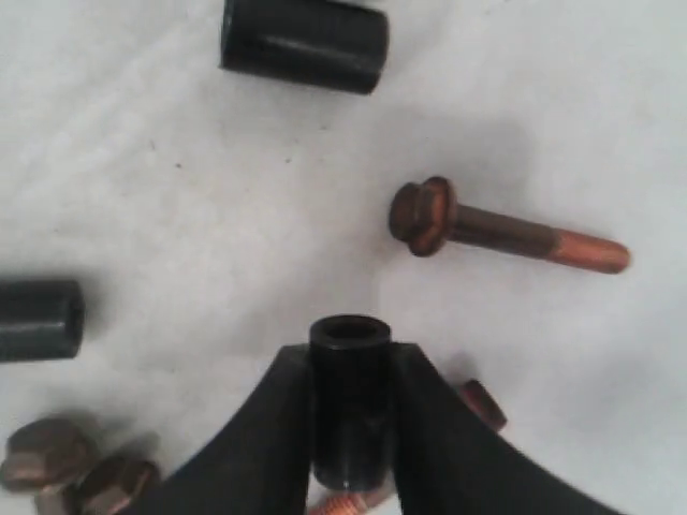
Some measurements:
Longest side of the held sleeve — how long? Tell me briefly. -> around 0.034 m
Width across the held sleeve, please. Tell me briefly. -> Around 0.015 m, I'd say.
